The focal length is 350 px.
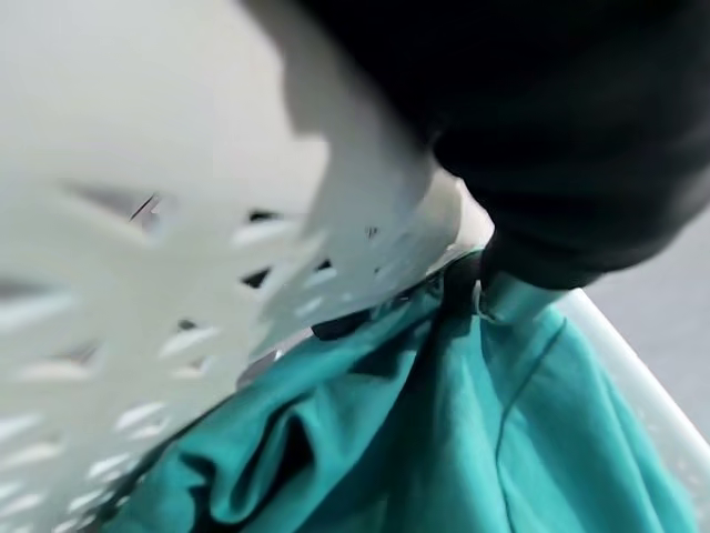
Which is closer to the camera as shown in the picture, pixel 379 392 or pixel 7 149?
pixel 7 149

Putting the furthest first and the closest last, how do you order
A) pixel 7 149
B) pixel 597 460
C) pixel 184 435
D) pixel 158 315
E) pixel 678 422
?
pixel 678 422, pixel 597 460, pixel 184 435, pixel 158 315, pixel 7 149

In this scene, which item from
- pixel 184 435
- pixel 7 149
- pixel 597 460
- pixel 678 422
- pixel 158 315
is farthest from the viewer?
pixel 678 422

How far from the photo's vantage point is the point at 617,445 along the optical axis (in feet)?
0.354

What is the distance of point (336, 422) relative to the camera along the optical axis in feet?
0.301

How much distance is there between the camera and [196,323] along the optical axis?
6.1 cm

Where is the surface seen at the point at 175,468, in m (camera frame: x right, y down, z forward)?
(-0.043, 0.042, 0.081)

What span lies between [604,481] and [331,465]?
0.281 feet

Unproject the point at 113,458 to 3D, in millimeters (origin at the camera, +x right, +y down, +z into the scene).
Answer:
(-56, 38, 77)

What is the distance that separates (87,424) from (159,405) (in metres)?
0.012

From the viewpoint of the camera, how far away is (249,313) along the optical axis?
6.8 cm

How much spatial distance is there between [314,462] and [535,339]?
8.1cm

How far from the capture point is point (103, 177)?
0.037 m

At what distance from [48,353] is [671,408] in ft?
0.777

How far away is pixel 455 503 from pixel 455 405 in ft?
0.079

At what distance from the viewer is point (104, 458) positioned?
0.075 meters

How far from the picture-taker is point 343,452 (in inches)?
3.53

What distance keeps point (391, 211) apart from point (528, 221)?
2.6 centimetres

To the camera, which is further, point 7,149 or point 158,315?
point 158,315

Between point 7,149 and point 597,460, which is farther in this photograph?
point 597,460

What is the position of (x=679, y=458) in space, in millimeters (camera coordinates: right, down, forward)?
(150, 81, 162)

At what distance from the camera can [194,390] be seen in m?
0.077

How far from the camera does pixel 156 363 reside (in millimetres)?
62
